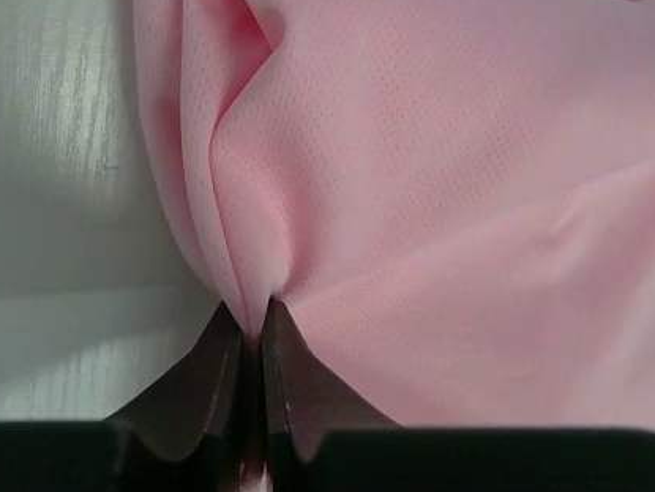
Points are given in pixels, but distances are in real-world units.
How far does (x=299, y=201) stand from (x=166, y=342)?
4.9 cm

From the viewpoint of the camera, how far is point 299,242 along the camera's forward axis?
0.461 feet

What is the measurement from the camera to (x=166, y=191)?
131mm

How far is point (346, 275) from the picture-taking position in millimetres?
153

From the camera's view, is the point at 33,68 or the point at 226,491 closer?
the point at 226,491

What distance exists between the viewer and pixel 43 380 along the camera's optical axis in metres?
0.13

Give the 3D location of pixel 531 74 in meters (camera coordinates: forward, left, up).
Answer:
(0.156, -0.049, 0.042)

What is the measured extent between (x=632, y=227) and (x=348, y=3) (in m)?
0.14

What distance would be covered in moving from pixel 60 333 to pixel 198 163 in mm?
50

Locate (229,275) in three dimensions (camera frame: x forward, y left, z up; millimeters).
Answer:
(133, 21, -6)

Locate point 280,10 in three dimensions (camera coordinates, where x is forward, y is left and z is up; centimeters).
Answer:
(12.5, 1.0, 4.8)

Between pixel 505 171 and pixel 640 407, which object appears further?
pixel 640 407

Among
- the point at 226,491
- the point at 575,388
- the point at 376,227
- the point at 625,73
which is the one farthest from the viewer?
the point at 575,388

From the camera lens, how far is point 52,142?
4.65 inches

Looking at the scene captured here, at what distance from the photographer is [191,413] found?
0.08 metres

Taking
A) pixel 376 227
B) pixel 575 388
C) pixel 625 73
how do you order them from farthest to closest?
pixel 575 388, pixel 625 73, pixel 376 227

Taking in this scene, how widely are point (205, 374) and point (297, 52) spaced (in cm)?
6.9

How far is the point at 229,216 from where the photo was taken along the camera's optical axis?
13.2 centimetres

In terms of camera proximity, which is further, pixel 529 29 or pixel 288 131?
pixel 529 29

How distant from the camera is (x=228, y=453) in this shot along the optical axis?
0.08 metres

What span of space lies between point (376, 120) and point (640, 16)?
0.09m

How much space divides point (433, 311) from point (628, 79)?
0.264 feet

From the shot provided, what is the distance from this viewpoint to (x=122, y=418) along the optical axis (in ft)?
0.25
